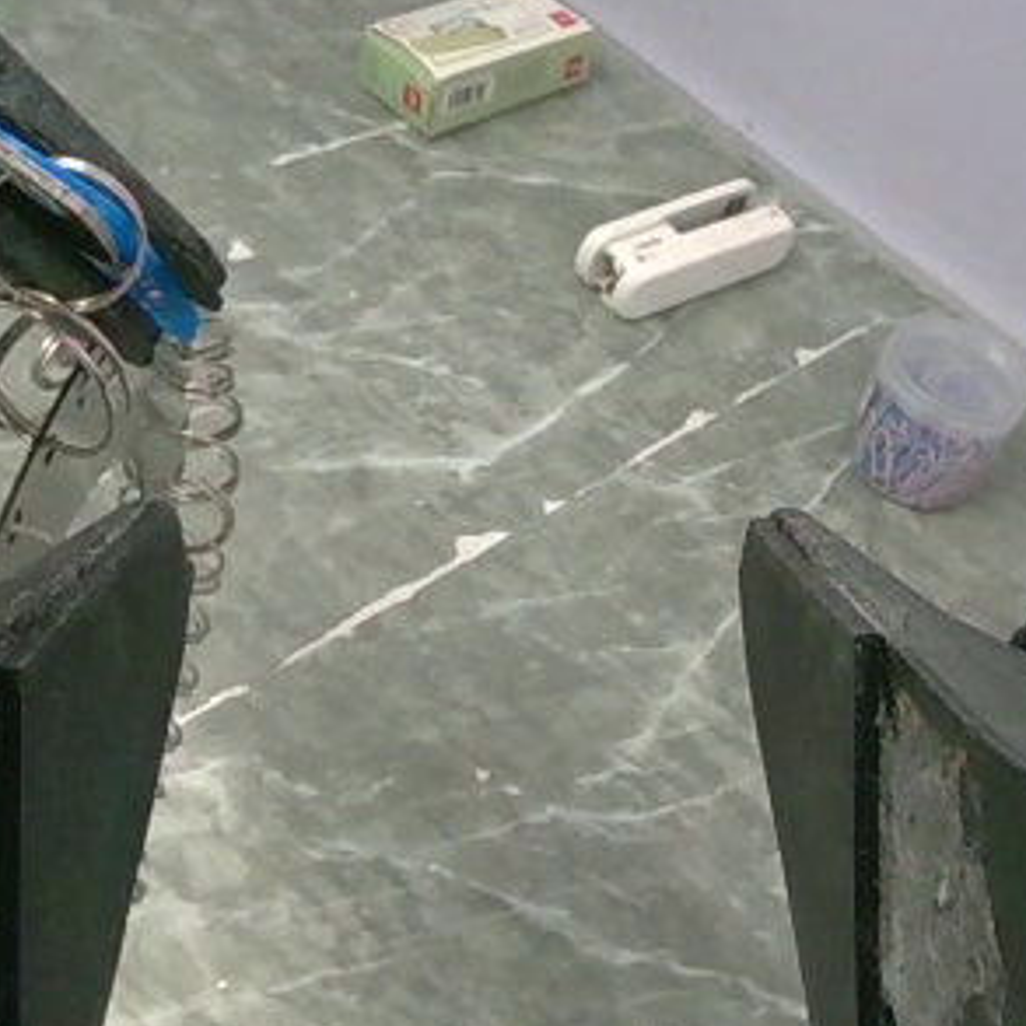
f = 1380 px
the green-white box near 477,57–the white clip near 667,253 distance: 5.9 in
the white clip near 667,253 grip opening: 1.7 in
